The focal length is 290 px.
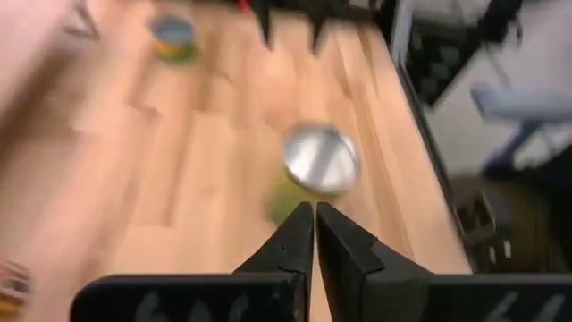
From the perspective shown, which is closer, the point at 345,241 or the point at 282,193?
the point at 345,241

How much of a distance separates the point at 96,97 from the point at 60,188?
5.03 inches

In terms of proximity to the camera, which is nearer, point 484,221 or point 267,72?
point 484,221

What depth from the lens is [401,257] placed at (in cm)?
6.5

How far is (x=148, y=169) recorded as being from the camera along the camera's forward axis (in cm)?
31.1

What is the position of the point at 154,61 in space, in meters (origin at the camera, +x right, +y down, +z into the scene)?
(-0.191, -0.146, 0.409)

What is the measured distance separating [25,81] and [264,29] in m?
0.26

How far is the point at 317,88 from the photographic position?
17.46 inches

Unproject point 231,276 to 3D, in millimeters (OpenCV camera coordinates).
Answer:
(-7, 14, 36)

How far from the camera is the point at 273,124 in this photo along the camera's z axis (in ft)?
1.26

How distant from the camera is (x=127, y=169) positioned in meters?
0.31

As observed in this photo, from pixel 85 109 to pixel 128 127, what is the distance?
0.188 ft

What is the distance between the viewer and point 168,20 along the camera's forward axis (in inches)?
16.60

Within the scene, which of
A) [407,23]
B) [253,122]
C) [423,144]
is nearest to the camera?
[253,122]

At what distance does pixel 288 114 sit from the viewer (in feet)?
1.31

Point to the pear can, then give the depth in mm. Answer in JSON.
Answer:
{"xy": [323, 161], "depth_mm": 237}

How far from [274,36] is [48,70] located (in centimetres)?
33.0

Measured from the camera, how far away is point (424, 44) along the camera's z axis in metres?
0.61
